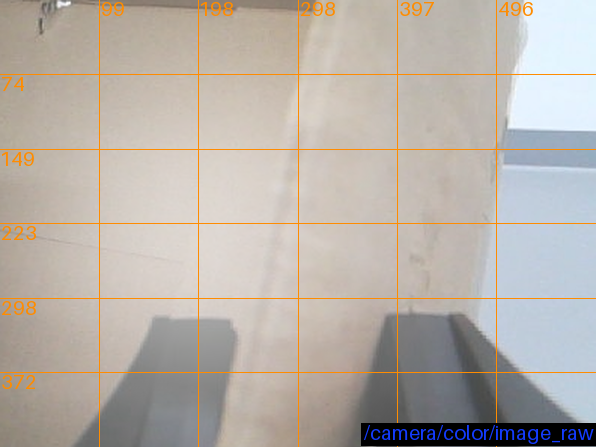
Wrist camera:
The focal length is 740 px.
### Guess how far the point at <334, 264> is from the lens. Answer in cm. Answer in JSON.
{"estimate_cm": 8.5}

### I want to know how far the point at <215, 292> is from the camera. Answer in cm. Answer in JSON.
{"estimate_cm": 35.0}

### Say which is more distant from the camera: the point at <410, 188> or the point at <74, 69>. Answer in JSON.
{"estimate": "point at <74, 69>"}

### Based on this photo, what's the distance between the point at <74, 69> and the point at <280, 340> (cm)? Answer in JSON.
{"estimate_cm": 35.3}

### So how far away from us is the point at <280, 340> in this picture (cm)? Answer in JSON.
{"estimate_cm": 7.7}

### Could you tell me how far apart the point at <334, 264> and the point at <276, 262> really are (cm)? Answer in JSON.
{"estimate_cm": 1.0}

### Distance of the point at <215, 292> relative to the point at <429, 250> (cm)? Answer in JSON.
{"estimate_cm": 22.0}

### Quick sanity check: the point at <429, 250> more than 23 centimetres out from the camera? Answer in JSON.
{"estimate": false}

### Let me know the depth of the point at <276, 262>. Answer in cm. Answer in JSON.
{"estimate_cm": 7.7}

